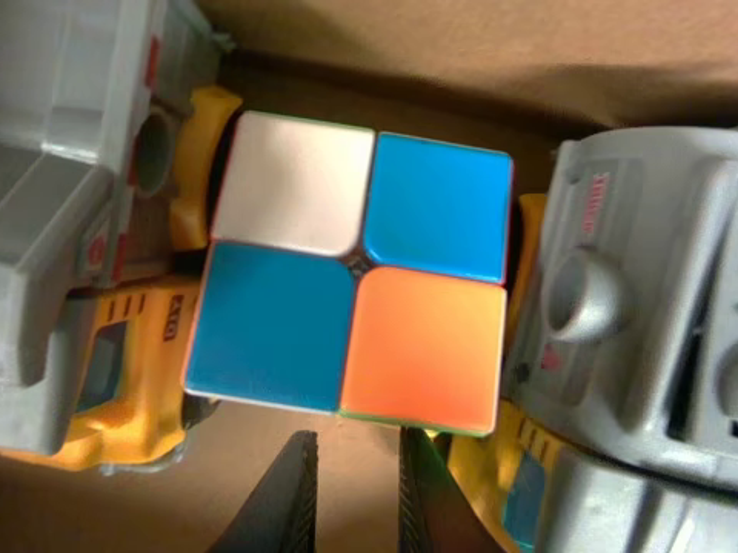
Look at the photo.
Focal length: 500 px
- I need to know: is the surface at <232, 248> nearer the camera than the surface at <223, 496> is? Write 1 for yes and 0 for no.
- 1
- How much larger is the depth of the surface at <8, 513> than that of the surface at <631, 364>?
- Roughly 6.9cm.
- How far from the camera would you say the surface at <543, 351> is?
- Roughly 9.2cm.
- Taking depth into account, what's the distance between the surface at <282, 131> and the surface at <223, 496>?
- Roughly 11.0cm.
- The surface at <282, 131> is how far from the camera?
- Roughly 9.5cm.
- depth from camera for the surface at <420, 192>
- Roughly 9.5cm.
